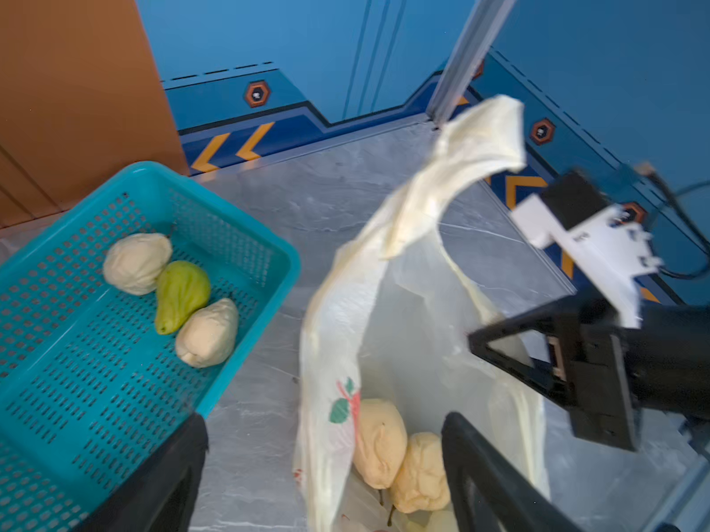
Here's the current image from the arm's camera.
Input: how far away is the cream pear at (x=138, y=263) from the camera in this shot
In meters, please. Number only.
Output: 0.345
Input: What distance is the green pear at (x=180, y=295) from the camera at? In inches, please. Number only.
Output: 13.7
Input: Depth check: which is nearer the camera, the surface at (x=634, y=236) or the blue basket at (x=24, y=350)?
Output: surface at (x=634, y=236)
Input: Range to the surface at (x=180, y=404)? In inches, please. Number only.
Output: 13.7
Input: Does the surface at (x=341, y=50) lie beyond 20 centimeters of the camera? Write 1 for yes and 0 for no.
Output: 1
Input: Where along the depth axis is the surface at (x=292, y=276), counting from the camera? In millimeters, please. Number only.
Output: 351
